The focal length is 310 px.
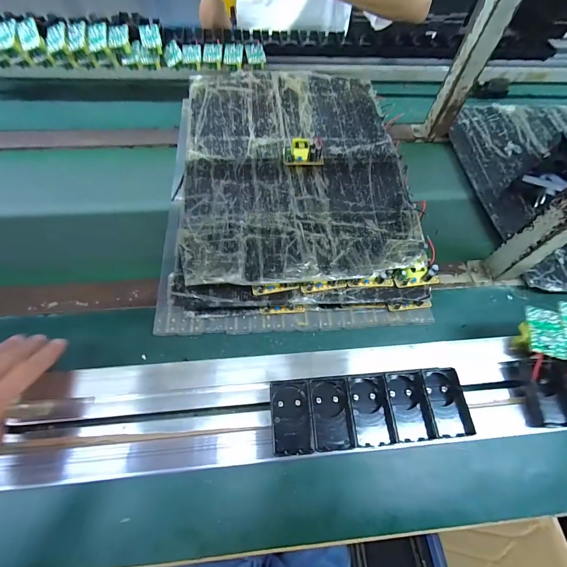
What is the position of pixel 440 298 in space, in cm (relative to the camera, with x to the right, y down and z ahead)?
(24.0, 2.3, 47.5)

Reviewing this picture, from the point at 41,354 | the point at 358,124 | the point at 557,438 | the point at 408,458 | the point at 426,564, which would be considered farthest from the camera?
the point at 426,564

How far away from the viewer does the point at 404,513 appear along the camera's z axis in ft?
1.144

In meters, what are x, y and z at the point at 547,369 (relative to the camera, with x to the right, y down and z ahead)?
(0.305, 0.099, 0.358)

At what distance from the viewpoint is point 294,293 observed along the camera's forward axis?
42.1 centimetres

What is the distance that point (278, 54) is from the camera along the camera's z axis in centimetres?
69.0

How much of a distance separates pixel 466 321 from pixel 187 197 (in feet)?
1.474

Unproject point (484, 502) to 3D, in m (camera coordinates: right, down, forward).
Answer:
(0.234, 0.254, 0.359)

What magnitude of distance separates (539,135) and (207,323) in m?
0.805

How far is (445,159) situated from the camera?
2.051ft

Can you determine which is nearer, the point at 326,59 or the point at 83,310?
the point at 83,310

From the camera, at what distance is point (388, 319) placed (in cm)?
44.8

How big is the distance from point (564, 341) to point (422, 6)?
2.311ft

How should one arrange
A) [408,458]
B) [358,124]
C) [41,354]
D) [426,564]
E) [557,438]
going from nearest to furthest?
[41,354], [408,458], [557,438], [358,124], [426,564]

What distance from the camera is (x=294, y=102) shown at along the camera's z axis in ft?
1.875

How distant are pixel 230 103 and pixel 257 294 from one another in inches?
14.84

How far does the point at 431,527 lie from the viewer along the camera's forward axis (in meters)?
0.345

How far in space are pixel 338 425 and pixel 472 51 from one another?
24.62 inches

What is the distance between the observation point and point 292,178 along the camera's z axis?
0.481m

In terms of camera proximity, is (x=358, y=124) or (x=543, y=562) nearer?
(x=543, y=562)

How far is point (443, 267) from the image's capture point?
0.508m

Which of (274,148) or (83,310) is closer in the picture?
(83,310)

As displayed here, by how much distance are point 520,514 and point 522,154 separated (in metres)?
0.636
